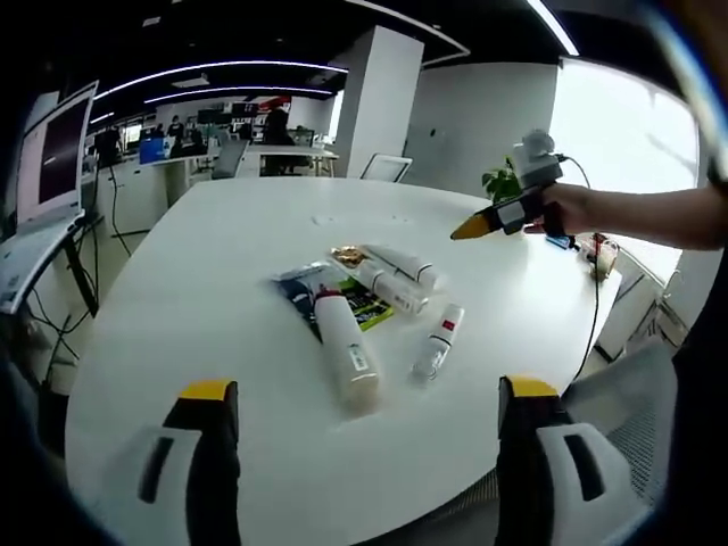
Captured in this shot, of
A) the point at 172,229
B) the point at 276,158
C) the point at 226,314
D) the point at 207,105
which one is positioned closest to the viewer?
the point at 226,314

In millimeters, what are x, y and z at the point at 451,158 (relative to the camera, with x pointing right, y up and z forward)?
(1118, 1547, 2893)

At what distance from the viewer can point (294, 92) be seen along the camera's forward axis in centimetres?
475.1

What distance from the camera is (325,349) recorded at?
24.1 centimetres

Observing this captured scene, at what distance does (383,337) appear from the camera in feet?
0.968

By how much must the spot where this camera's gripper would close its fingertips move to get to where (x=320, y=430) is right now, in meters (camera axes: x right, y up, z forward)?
(-0.041, -0.091, 0.054)

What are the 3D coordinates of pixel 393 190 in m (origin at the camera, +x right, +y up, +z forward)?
(0.111, 0.380, 1.074)

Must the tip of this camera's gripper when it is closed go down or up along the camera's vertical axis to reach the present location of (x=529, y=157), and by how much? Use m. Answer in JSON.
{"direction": "up", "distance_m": 0.197}

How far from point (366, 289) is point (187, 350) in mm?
270

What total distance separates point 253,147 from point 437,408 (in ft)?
10.295

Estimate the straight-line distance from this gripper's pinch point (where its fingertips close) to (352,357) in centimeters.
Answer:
9.3

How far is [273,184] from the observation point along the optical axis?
2.797 ft

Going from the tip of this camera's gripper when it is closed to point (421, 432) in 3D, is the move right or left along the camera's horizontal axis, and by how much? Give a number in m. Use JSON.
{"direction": "right", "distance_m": 0.053}

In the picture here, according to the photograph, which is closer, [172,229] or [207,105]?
[172,229]

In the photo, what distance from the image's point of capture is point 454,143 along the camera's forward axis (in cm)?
278.5

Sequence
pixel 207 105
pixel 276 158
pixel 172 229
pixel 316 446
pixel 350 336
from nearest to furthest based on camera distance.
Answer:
pixel 316 446, pixel 350 336, pixel 172 229, pixel 276 158, pixel 207 105

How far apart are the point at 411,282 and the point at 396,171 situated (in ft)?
4.064

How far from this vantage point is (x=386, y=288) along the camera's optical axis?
0.350 metres

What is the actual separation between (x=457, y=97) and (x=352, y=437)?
3.717 meters

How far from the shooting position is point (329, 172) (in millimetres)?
2732

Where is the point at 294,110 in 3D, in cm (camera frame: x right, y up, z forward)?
(-193.0, 413.4, 494.7)

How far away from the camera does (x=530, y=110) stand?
1742mm

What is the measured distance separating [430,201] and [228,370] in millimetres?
1008

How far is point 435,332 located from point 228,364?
0.241 metres

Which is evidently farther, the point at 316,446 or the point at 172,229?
the point at 172,229

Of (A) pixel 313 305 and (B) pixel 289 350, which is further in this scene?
(A) pixel 313 305

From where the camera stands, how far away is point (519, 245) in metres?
0.766
